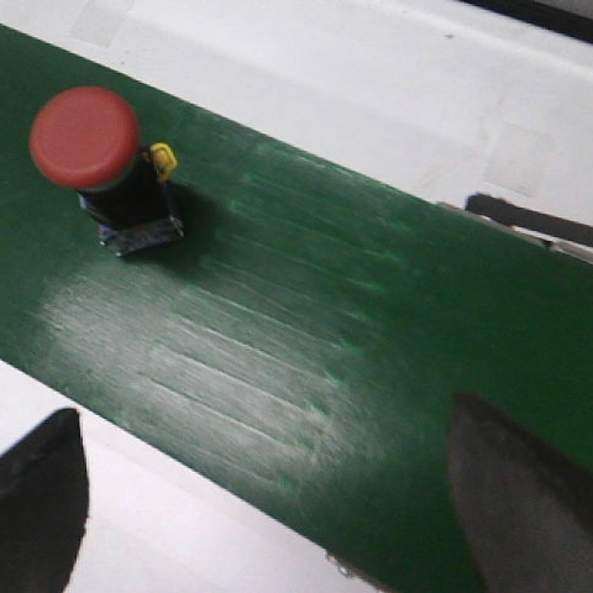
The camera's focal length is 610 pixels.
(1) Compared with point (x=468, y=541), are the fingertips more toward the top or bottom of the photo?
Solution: top
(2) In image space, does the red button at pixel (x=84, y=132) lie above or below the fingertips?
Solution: above
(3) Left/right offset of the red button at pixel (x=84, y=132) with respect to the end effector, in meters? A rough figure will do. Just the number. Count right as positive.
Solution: -0.06
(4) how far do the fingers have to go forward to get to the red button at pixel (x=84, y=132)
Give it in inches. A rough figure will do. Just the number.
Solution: 4
